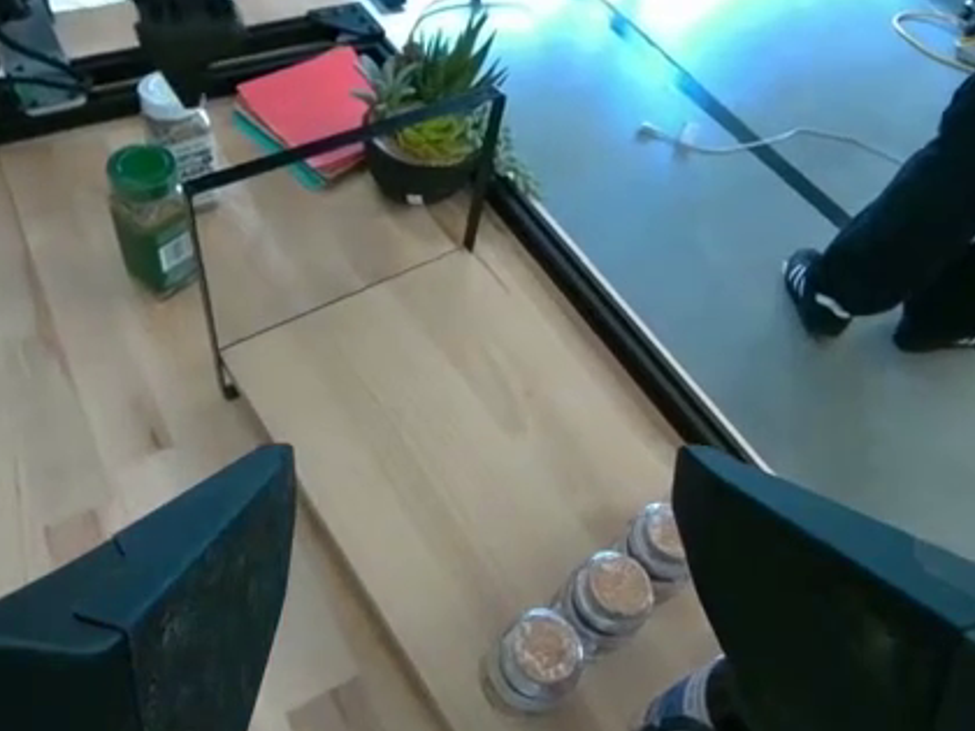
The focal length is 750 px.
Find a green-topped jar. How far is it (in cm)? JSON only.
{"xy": [149, 207], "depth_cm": 48.4}
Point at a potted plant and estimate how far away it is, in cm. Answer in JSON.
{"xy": [421, 158], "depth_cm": 59.1}
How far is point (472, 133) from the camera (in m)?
0.60
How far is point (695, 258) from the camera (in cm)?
182.1
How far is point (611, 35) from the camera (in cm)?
242.1
